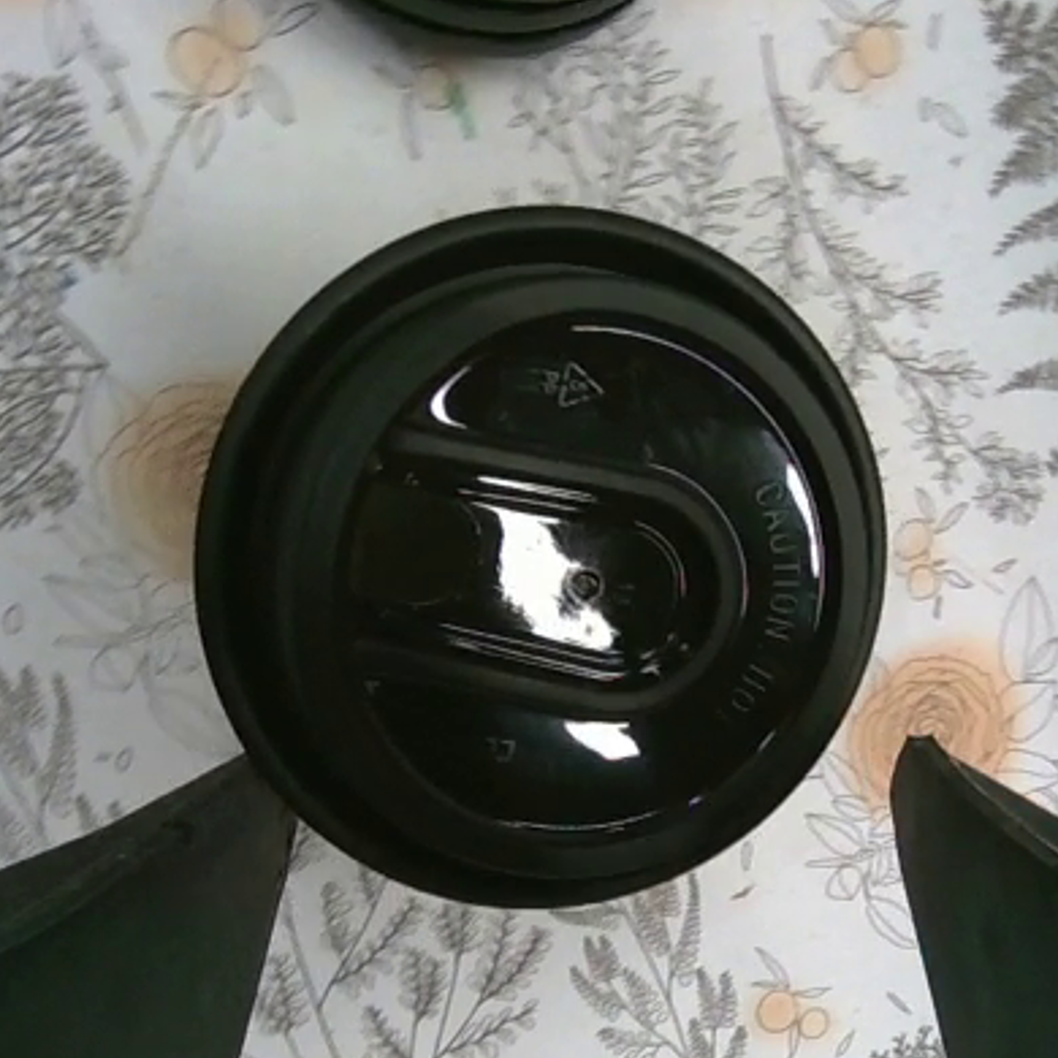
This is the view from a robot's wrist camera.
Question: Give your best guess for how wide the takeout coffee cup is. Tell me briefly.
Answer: 0.08 m, roughly.

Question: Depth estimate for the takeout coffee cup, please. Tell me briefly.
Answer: About 0.12 m from the camera.

